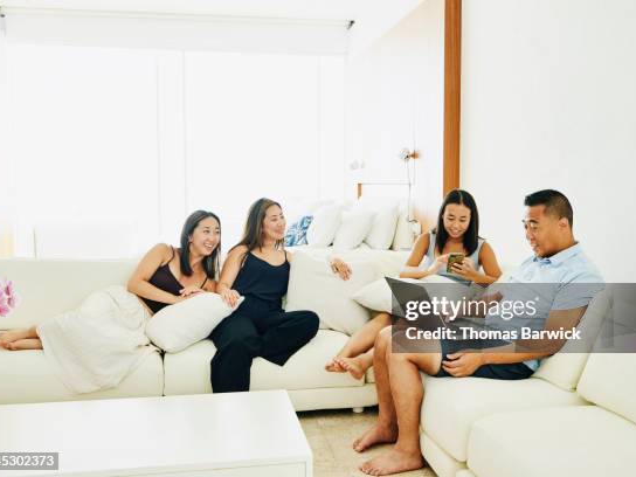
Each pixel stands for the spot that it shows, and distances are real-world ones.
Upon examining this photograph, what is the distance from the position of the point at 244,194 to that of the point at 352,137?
157 centimetres

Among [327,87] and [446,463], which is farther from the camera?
[327,87]

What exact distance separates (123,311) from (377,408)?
1320 millimetres

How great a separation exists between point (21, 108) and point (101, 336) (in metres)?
5.58

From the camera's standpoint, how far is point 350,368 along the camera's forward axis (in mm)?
2754

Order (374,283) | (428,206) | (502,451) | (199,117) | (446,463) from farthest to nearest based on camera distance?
(199,117), (428,206), (374,283), (446,463), (502,451)

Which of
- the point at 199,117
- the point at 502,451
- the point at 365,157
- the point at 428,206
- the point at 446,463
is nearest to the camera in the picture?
the point at 502,451

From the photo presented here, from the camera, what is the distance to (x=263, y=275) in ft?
10.4

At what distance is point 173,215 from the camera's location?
759cm

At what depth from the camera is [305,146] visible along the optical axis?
7804 millimetres

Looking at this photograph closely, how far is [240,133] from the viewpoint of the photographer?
25.2 feet

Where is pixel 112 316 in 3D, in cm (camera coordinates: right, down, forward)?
(-94, 36, 284)

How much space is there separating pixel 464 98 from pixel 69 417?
316cm

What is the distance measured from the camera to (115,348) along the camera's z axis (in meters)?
2.62

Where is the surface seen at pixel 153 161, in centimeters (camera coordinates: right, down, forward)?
(-200, -93, 751)

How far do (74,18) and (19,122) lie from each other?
4.52 ft

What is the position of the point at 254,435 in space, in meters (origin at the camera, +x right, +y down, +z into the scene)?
(-0.19, 0.59, 1.83)

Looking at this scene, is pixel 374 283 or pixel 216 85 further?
pixel 216 85

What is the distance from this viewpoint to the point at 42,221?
23.3 ft

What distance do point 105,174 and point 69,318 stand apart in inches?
201

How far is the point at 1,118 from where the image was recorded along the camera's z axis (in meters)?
6.72

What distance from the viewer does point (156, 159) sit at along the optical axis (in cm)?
751
